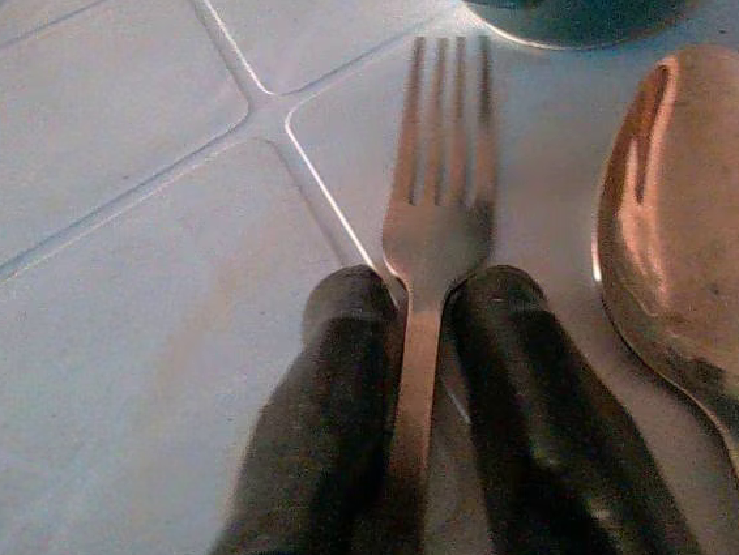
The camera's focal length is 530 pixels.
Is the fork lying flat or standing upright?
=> It looks to be lying flat.
How far into the scene is the copper-tinted spoon located at x=695, y=242, counting from the camera (cm)? Roughly is fine.
=> 9
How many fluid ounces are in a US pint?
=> 16 fluid ounces
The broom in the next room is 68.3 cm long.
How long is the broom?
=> 68.3 cm
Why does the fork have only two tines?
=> It actually has four tines.
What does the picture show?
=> Two dark gripper fingers are on either side of a metal fork on a pale tiled surface, with a spoon to the right and part of a dark round object at the top.
